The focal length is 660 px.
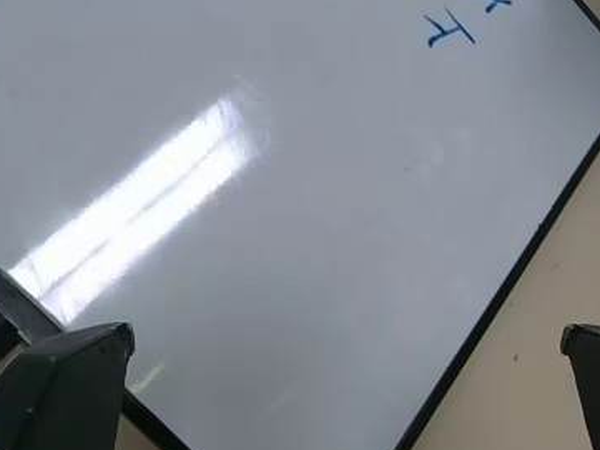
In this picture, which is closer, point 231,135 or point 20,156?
point 20,156

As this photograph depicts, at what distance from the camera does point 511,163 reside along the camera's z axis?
26.6cm

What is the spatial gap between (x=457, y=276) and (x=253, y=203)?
0.079 meters

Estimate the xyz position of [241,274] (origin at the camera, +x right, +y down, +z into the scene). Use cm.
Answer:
(-1.8, 1.5, 19.8)

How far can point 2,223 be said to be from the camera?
0.172 meters

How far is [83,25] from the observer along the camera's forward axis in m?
0.205

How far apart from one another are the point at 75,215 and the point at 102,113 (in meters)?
0.034

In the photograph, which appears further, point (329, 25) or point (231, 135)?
point (329, 25)

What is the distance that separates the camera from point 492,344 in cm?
22.6

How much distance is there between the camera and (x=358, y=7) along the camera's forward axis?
10.21 inches

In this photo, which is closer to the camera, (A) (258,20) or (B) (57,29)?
(B) (57,29)

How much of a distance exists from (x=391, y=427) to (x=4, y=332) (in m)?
0.115

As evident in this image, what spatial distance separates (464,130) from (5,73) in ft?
0.538

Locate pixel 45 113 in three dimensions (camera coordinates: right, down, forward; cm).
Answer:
(-7.2, -3.1, 19.0)

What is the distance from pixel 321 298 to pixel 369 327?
0.019 metres

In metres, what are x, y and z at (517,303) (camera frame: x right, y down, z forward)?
(0.079, 0.029, 0.238)

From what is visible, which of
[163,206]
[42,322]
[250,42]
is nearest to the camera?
[42,322]

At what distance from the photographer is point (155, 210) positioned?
193 millimetres

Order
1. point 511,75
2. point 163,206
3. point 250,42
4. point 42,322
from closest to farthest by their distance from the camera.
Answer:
point 42,322 → point 163,206 → point 250,42 → point 511,75

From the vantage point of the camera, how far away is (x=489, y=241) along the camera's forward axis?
246 mm

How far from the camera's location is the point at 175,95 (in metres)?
0.211

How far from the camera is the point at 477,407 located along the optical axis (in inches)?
8.24

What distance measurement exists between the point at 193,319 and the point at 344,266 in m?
0.055
